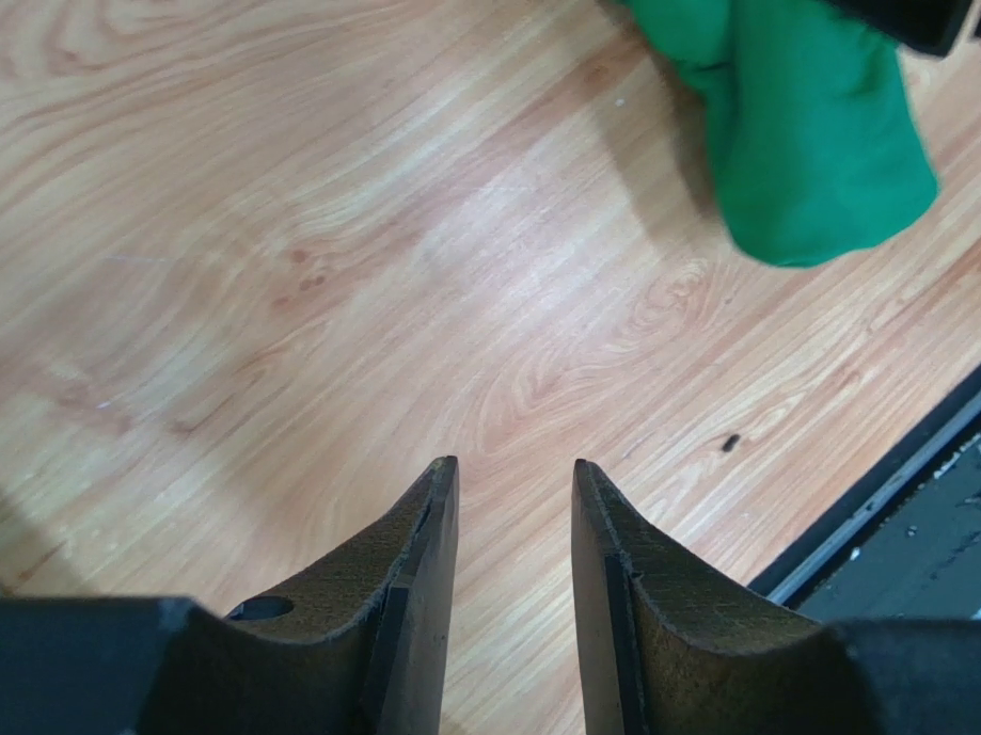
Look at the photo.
Input: tool tip to the cloth located at <825, 182>, distance please
Tell me briefly.
Output: Roughly 0.184 m.
